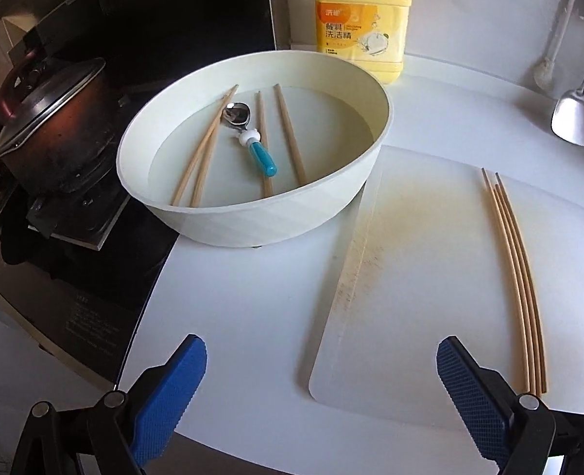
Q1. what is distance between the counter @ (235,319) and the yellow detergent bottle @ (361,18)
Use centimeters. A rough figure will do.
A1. 41 cm.

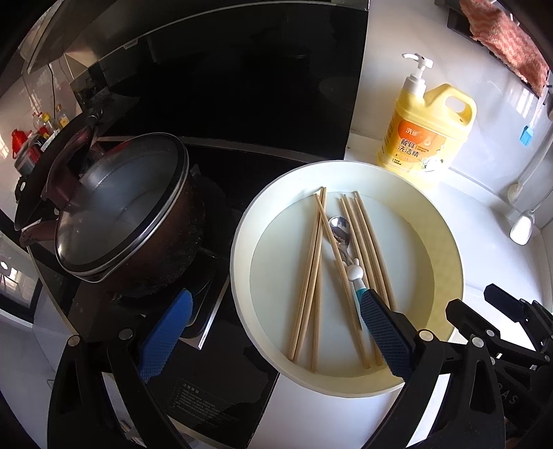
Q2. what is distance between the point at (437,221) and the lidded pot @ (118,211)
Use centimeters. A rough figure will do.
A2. 45 cm.

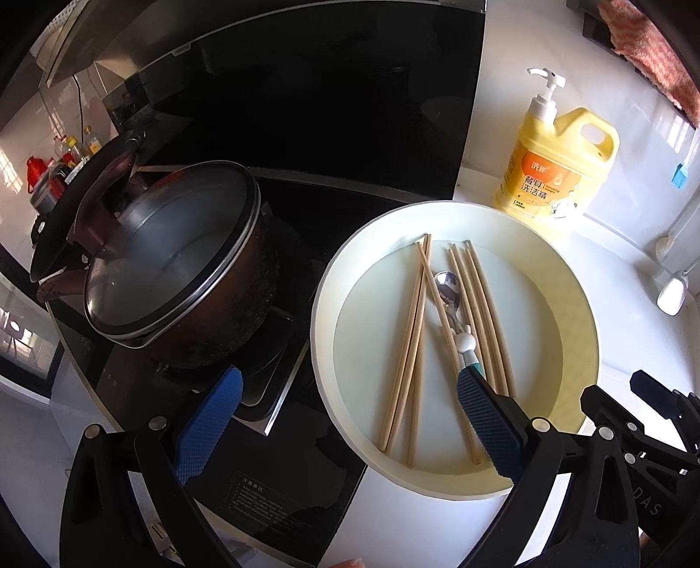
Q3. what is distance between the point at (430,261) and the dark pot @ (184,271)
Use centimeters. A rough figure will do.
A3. 28 cm.

